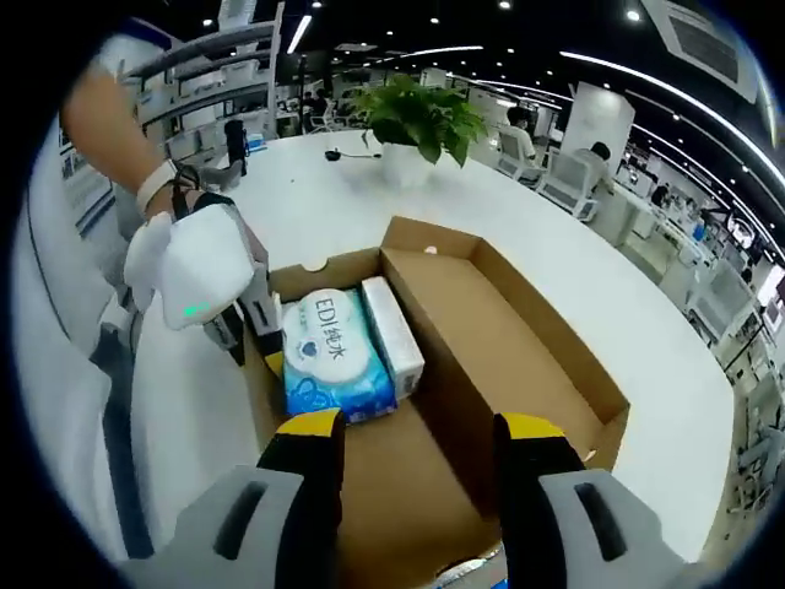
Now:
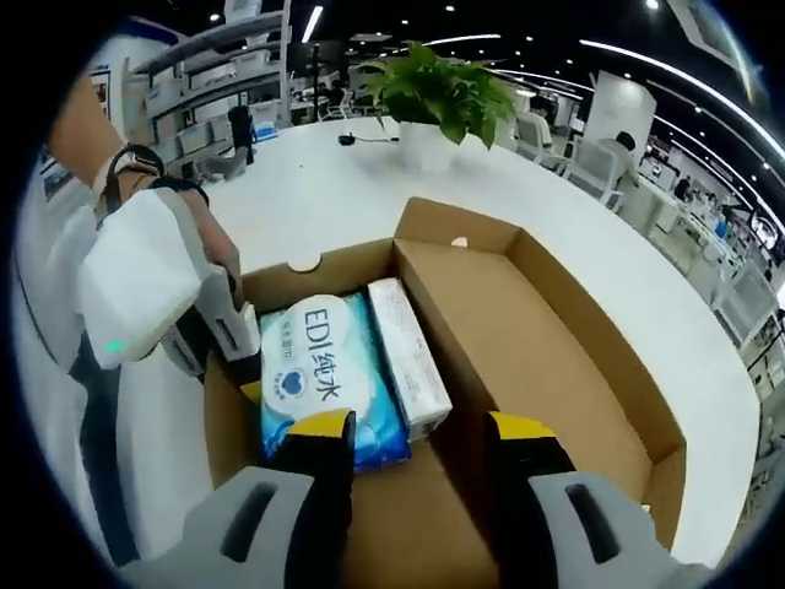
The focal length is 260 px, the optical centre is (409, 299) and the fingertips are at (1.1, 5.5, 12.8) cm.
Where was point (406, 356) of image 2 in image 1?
[391, 330]
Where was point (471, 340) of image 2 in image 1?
[442, 322]
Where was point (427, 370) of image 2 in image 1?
[406, 339]
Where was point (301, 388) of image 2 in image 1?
[316, 352]
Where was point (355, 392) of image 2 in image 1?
[356, 354]
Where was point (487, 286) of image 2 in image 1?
[452, 282]
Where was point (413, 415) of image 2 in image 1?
[398, 367]
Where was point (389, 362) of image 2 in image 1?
[379, 335]
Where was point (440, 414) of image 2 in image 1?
[417, 367]
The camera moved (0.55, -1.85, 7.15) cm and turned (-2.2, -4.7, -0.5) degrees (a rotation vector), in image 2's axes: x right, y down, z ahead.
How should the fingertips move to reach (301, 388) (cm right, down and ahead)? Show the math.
Same point in image 1: (316, 352)
Lens distortion: too large to triangulate
Depth by eye: about 14.6 cm
Right of the camera: about -6.8 cm
Down from the camera: about 5.6 cm
Offset = (right, down, depth) - fingertips = (-6.8, 5.6, 14.6) - (1.1, 5.5, 12.8) = (-7.9, 0.1, 1.8) cm
Between the fingers? no
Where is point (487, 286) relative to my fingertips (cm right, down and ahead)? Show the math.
Same point in image 1: (452, 282)
Lens distortion: small
Without the rotation = (452, 282) rotated by (2.2, 4.7, 0.5) degrees = (475, 272)
Parallax in y = 272 - 286 = -14 px
Pixels from centre = 272 - 299 = -27 px
Depth = (focal length * move down - pixels from centre * move ahead) / parallax = (260 * (-1.85) - (-27) * 7.15) / (-14) = (-481 - (-193.05)) / (-14) = -287.95 / (-14) = 20.6 cm
Right of the camera: about 6.4 cm
Down from the camera: about -1.0 cm
Offset = (right, down, depth) - fingertips = (6.4, -1.0, 20.6) - (1.1, 5.5, 12.8) = (5.3, -6.5, 7.8) cm
Between the fingers? no
